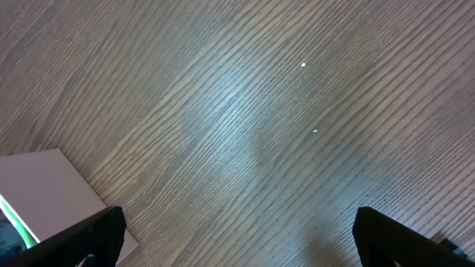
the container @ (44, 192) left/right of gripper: Left.
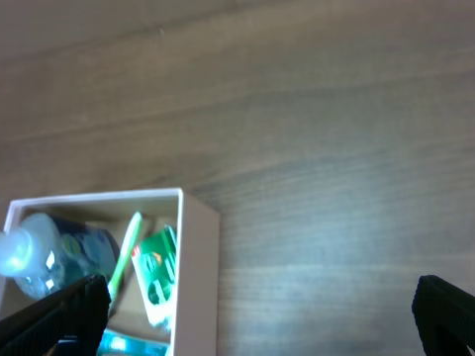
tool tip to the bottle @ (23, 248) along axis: 0.145m.
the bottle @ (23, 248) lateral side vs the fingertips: Left.
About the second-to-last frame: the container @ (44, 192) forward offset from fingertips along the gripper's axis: 0.156m.
